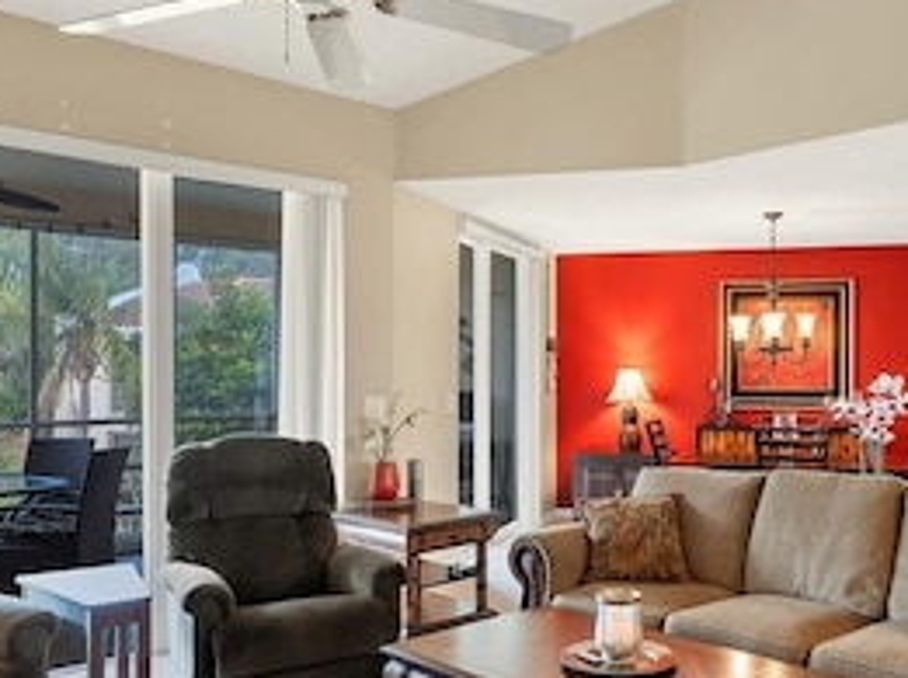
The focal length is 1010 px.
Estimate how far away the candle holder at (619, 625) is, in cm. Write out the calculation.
Opposite edges: (619, 588), (619, 661)
Actual size ≈ 21.0 cm
Apparent size = 661 - 588 = 73 px
Distance = focal length * actual size / apparent size = 1010 * 21.0 / 73 = 290.5 cm
